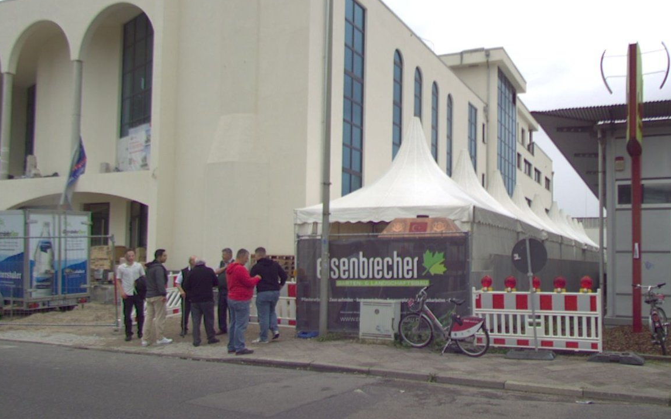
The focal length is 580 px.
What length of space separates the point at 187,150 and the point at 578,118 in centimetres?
1342

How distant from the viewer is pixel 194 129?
21.1 metres

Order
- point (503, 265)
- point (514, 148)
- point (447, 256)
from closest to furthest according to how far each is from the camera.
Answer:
point (447, 256) < point (503, 265) < point (514, 148)

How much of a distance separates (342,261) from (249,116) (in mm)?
9917

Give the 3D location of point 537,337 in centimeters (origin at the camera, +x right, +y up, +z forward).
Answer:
(413, -255, 1147)

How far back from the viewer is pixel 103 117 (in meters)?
25.5

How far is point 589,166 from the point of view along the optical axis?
19.5m

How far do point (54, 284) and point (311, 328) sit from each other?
743 cm

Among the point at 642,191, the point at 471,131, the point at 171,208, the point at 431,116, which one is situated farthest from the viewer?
the point at 471,131

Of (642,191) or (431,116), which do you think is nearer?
(642,191)

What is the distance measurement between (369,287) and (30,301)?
8634mm

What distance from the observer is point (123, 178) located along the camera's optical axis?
72.1 ft

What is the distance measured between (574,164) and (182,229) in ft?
45.1

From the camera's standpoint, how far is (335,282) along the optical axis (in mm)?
11239

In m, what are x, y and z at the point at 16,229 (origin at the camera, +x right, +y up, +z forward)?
(-7.48, -0.49, 14.74)

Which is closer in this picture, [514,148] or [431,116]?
[431,116]

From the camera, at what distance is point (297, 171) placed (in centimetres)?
1887

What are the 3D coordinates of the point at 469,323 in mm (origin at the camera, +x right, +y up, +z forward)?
(2202, -1814, 9329)

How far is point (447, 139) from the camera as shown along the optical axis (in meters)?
31.5

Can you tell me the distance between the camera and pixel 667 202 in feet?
42.6

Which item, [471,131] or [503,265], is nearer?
[503,265]

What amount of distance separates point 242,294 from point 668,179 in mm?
10037

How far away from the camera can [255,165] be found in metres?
19.3
